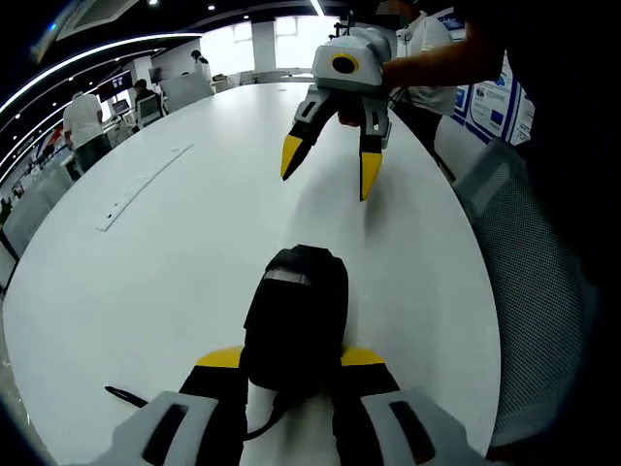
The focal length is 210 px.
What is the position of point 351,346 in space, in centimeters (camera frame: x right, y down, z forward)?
(4.2, 8.1, 14.9)

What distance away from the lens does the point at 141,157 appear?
1.376 ft

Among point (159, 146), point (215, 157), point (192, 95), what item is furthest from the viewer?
point (192, 95)

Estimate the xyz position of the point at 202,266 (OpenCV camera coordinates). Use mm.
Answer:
(-102, 21, 197)

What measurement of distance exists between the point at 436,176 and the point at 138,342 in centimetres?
52.7

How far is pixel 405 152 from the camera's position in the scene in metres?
0.38

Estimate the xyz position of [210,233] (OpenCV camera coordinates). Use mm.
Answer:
(-106, -16, 226)

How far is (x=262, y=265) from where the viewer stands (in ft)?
0.65

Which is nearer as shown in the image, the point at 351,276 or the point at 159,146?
the point at 351,276

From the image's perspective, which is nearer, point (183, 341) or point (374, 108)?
point (183, 341)

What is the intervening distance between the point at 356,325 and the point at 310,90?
0.26m

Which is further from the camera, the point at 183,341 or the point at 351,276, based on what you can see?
the point at 351,276

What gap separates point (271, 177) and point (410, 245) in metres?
0.22

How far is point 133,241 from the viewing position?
0.22 m

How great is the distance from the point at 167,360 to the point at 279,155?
13.81 inches

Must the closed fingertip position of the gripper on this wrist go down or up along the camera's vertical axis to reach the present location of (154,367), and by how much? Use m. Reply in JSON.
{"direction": "down", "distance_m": 0.051}

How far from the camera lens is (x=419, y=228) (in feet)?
0.76

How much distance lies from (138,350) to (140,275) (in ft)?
0.30

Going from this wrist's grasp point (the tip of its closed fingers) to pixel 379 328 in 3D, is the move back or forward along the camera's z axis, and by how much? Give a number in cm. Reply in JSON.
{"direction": "forward", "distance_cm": 4.2}

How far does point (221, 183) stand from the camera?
11.53 inches

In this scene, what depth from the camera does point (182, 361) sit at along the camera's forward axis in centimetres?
13.5

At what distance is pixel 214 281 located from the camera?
18.7 cm

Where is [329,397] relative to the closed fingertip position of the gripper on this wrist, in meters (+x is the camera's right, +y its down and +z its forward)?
(0.019, 0.055, 0.008)

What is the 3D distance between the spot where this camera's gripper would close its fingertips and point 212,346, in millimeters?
86

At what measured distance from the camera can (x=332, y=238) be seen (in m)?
0.22

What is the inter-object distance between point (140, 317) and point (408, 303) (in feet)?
0.88

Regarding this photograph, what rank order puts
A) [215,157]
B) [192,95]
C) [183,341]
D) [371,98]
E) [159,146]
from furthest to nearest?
[192,95]
[159,146]
[215,157]
[371,98]
[183,341]
